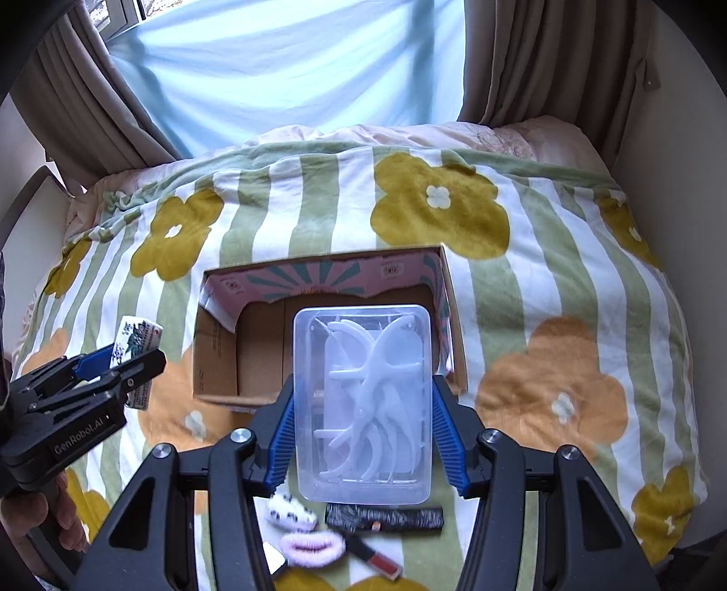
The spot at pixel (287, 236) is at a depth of 17 in.
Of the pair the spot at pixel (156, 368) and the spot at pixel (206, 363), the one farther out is the spot at pixel (206, 363).
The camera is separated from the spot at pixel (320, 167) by 20 in.
